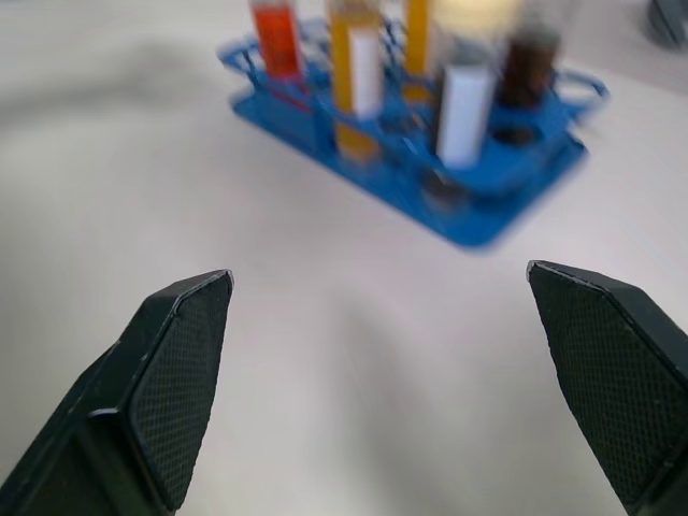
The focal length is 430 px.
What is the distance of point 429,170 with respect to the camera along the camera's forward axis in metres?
0.221

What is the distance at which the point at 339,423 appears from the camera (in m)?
0.157

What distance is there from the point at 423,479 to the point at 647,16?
443 mm

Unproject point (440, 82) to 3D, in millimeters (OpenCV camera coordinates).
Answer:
(46, -79, 190)

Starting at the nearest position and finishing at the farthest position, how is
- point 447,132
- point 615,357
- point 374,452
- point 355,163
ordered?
point 615,357 < point 374,452 < point 447,132 < point 355,163

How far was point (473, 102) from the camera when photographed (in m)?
0.194

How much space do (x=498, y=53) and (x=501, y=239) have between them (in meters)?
0.090

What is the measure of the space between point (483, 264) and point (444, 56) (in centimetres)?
9.8

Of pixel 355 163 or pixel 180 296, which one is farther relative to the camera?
pixel 355 163

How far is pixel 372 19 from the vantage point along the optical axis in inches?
8.33

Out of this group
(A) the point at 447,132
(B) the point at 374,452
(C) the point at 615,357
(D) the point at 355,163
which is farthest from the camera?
(D) the point at 355,163

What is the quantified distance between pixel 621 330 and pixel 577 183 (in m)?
0.210

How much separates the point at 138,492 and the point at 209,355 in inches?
1.11

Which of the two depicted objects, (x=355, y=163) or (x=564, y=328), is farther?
(x=355, y=163)

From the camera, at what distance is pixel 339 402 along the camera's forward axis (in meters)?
0.163

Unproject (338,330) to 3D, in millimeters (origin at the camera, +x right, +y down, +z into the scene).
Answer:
(0, 32, 187)

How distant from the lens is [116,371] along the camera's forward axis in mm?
60

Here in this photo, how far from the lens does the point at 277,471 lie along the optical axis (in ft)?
0.476

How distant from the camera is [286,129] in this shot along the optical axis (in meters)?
0.291

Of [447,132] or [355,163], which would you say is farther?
[355,163]

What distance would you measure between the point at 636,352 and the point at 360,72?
20.0 centimetres

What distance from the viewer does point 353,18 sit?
209 millimetres

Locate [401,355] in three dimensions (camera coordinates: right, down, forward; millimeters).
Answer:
(26, 40, 175)
